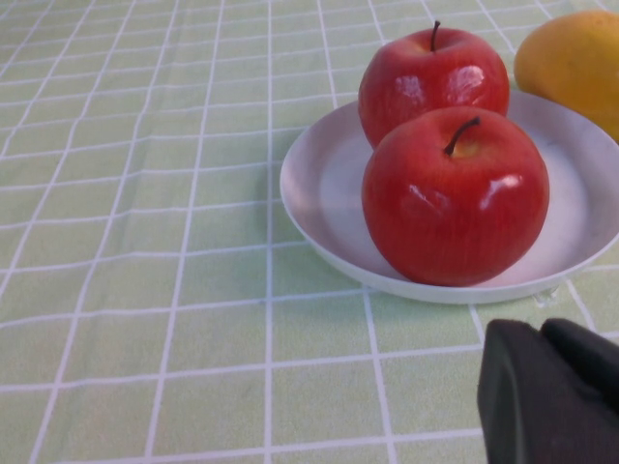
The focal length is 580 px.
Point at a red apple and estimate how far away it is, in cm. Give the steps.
Position in the image: (456, 190)
Edge pixels: (371, 238), (538, 155)
Apparent size = √((538 − 371)² + (238 − 155)²) = 186 px
Physical size ≈ 7.7 cm
Depth = focal length × physical size ÷ apparent size = 580 × 7.7 ÷ 186 = 24.0 cm
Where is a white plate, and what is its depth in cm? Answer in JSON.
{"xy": [325, 159], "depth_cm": 35.9}
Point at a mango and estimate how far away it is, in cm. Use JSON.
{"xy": [566, 62], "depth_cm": 34.2}
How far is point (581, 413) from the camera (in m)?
0.076
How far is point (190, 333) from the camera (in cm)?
27.6
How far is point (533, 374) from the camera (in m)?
0.087
